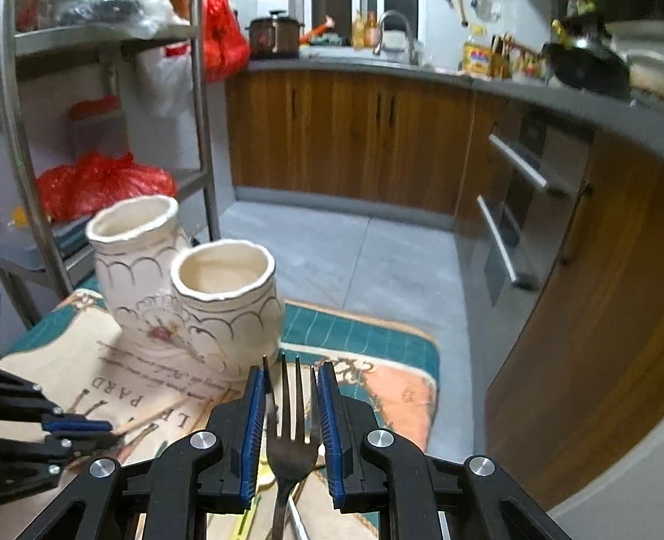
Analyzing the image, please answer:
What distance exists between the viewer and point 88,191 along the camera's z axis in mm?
534

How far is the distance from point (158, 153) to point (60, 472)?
1.23 m

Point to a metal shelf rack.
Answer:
(10, 114)

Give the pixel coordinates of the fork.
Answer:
[288,457]

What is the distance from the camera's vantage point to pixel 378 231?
5.250 feet

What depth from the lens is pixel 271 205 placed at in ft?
5.86

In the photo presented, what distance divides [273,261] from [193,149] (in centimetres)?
129.7

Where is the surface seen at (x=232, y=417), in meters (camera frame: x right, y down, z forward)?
(-0.027, 0.041, 0.084)

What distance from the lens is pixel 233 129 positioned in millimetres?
1586

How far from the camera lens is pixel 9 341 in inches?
22.39

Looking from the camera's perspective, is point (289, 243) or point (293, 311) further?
point (289, 243)

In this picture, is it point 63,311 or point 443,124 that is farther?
point 443,124

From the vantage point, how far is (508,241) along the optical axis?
0.77 metres

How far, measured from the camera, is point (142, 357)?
0.911ft

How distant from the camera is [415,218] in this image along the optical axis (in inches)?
64.96

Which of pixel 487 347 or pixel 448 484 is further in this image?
pixel 487 347

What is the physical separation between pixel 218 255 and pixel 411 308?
3.205 ft

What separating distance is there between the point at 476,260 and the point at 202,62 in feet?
3.42

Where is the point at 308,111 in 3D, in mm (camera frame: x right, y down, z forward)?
(-95, -752, 1464)
